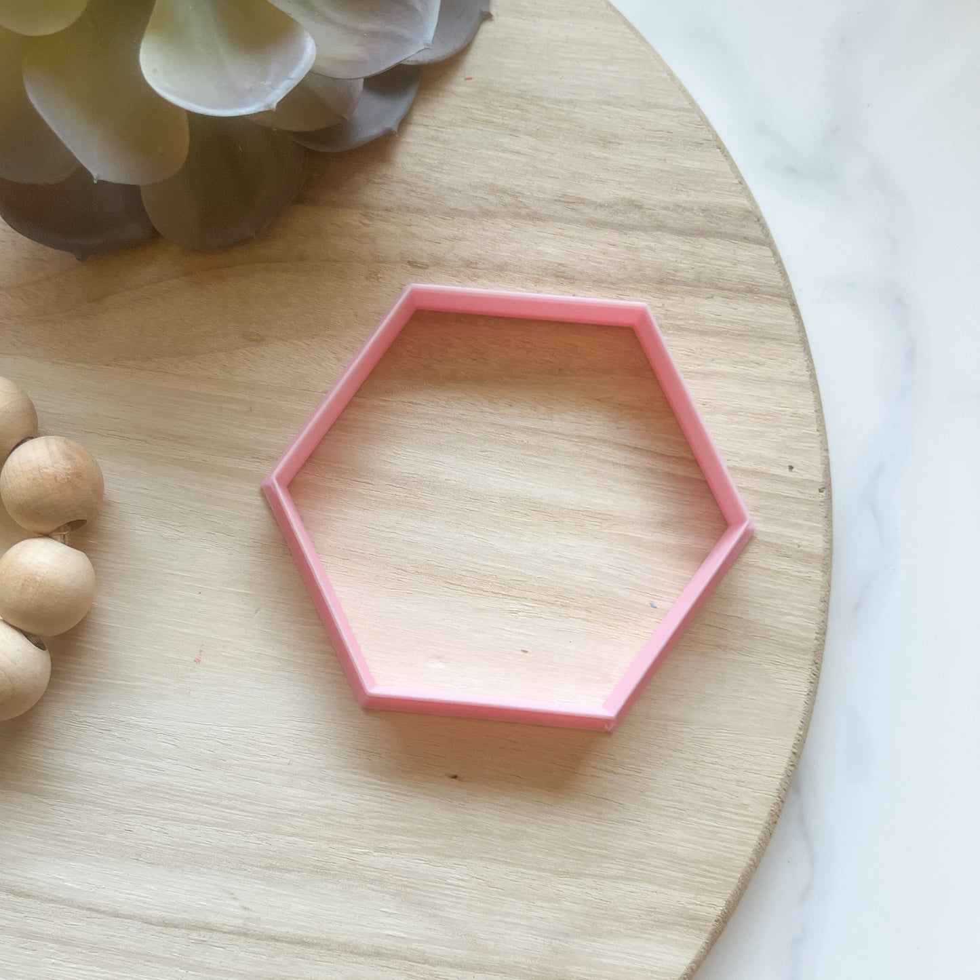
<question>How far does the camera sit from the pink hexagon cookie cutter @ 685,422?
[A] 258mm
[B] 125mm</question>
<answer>A</answer>
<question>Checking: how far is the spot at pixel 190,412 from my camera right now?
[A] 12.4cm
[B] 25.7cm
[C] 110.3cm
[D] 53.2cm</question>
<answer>B</answer>
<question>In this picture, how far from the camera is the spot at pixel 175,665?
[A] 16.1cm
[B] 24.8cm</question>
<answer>B</answer>
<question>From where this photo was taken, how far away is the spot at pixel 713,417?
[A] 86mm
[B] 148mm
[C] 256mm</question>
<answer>C</answer>
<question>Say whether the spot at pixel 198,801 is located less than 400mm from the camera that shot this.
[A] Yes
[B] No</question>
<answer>A</answer>
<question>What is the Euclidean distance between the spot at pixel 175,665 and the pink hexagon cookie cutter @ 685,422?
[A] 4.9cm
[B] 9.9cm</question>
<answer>B</answer>
